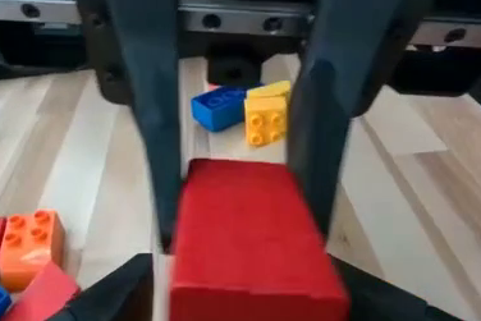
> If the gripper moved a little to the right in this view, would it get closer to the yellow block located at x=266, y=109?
Yes.
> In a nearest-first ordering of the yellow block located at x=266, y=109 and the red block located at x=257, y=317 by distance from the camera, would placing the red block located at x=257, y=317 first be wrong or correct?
Correct.
